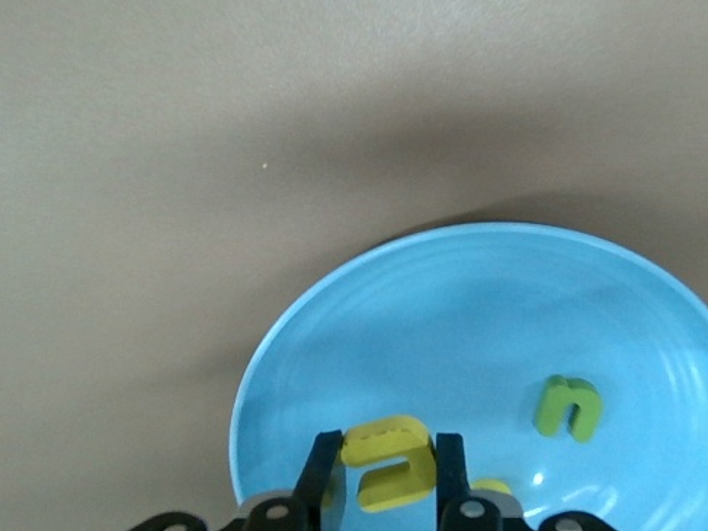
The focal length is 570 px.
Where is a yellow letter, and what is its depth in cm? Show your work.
Pixel: (390, 473)
Edge pixels: (376, 421), (404, 505)
Size in the image = sqrt((404 - 376)**2 + (505 - 421)**2) = 89 px
Real size ~ 2.4 cm
Depth = focal length * real size / size in the image = 570 * 2.4 / 89 = 15.4 cm
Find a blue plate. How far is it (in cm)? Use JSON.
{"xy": [505, 319], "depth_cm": 21.0}
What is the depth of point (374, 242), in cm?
20.6
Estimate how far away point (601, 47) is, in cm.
18.4
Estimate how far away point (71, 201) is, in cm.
20.0
